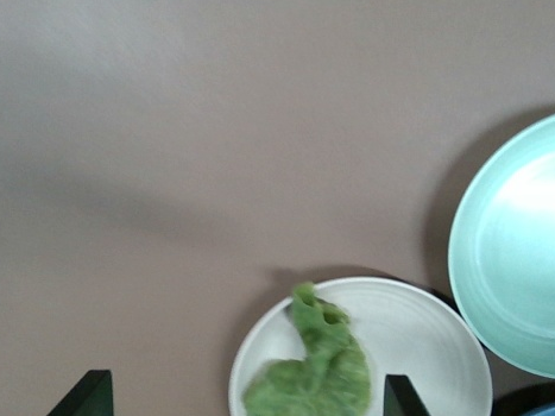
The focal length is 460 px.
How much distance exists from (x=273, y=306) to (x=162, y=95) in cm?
18.1

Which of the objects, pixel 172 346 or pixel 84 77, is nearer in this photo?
pixel 84 77

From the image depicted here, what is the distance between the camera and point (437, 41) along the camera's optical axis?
1.062ft

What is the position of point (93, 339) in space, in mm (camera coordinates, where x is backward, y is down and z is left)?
(-376, 109, 152)

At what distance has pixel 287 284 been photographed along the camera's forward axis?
35.9 cm

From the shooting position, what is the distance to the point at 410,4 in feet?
1.05

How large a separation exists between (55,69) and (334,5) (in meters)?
0.21

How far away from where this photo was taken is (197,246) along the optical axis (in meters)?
0.36

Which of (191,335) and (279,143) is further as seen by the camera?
(191,335)

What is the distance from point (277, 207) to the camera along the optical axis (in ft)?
1.15

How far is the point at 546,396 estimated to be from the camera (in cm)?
36.1

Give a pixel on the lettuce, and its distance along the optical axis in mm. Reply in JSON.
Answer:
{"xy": [308, 390], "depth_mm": 352}

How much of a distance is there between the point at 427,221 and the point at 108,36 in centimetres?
27.0

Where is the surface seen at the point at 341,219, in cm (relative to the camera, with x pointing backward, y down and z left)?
(-34.8, 0.9, -4.8)

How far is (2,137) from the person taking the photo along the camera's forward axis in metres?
0.35

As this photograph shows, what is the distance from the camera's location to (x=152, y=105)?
34.2 cm

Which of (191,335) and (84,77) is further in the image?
(191,335)

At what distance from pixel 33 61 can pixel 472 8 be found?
31.6 centimetres
